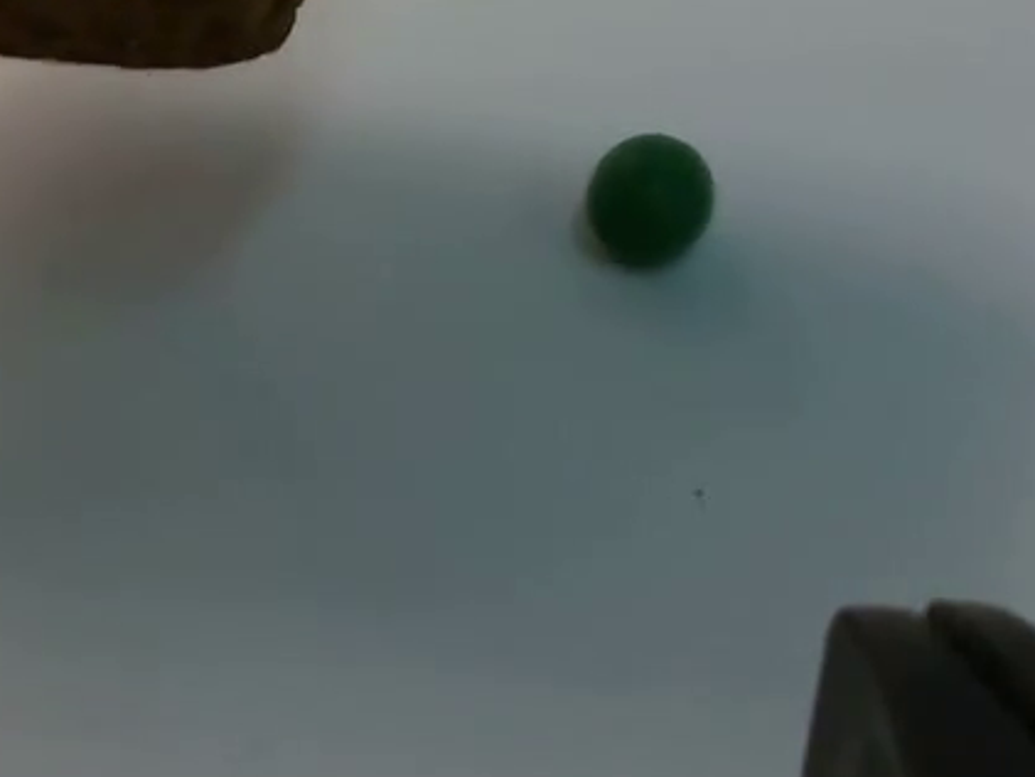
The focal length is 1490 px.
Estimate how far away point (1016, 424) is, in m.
0.475
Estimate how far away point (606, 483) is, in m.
0.461
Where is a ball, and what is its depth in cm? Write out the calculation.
Pixel: (650, 200)
Edge pixels: (649, 134), (649, 271)
Span in pixels = 271 - 134 = 137 px
Actual span: about 4.7 cm
Depth = focal length * actual span / span in pixels = 1490 * 4.7 / 137 = 51.1 cm
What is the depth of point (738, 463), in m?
0.466
